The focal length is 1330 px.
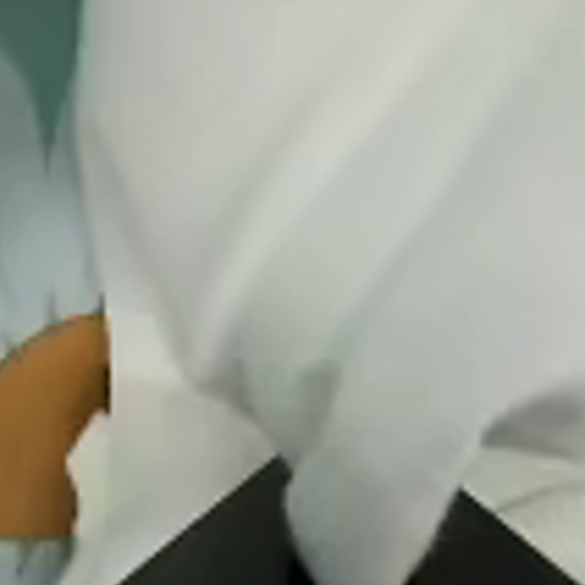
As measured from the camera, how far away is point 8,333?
19.0cm

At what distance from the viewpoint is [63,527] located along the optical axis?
0.21m

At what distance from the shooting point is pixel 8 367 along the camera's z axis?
0.631 feet

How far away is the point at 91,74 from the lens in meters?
0.18
